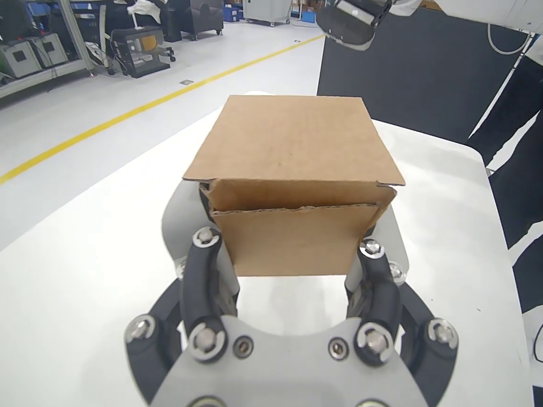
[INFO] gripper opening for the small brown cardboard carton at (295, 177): 0.075 metres
